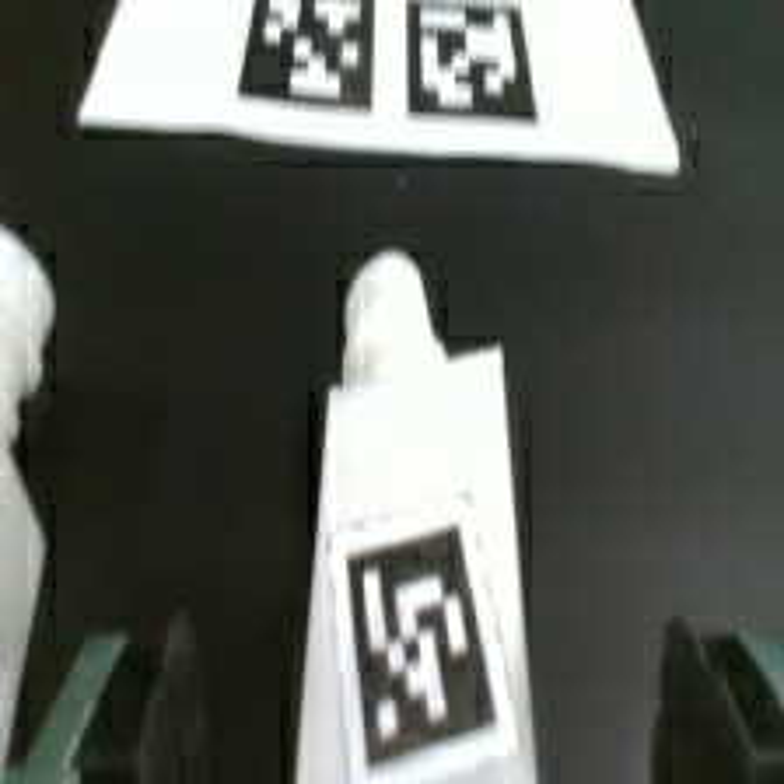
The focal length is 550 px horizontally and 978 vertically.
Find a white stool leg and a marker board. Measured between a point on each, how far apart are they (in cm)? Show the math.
White stool leg: pixel (414, 526), depth ≈ 9.5 cm
Marker board: pixel (386, 71), depth ≈ 21.3 cm
Difference in the image plane ≈ 8.2 cm
Depth difference = 21.3 − 9.5 = 11.8 cm
Straight-line distance = √(difference in the image plane² + depth difference²) = √(8.2² + 11.8²) = 14.4 cm
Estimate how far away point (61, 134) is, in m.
0.188
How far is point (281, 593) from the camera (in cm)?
12.7
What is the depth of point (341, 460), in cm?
9.9
